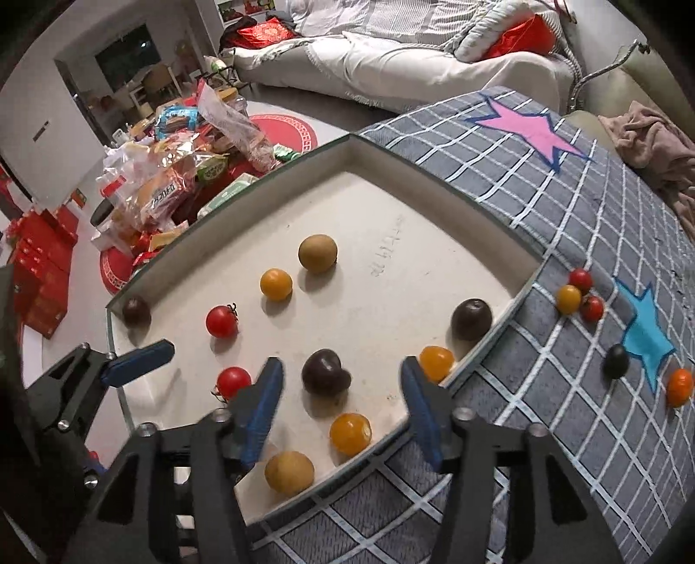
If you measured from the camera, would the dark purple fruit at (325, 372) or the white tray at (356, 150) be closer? The dark purple fruit.
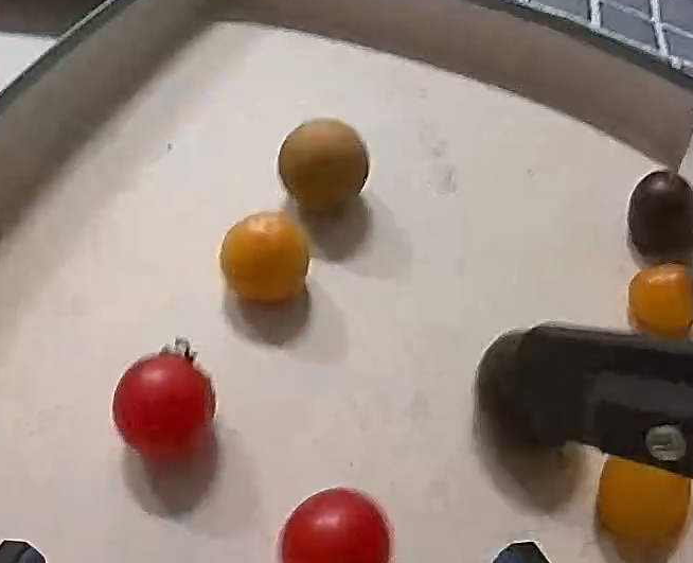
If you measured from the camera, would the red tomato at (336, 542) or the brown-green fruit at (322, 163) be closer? The red tomato.
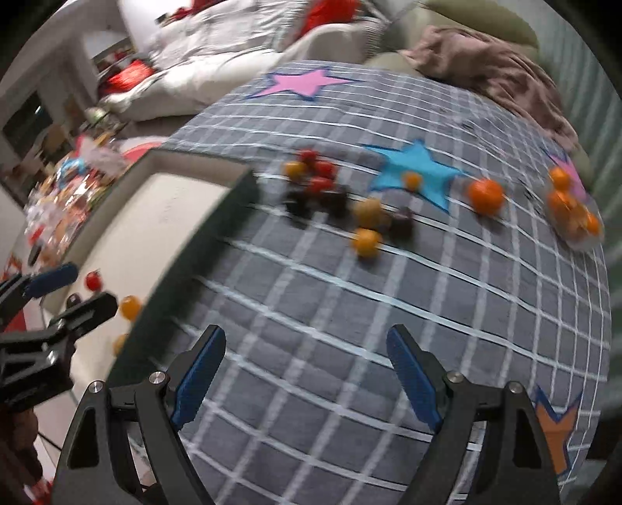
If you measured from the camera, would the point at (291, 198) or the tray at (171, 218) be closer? The point at (291, 198).
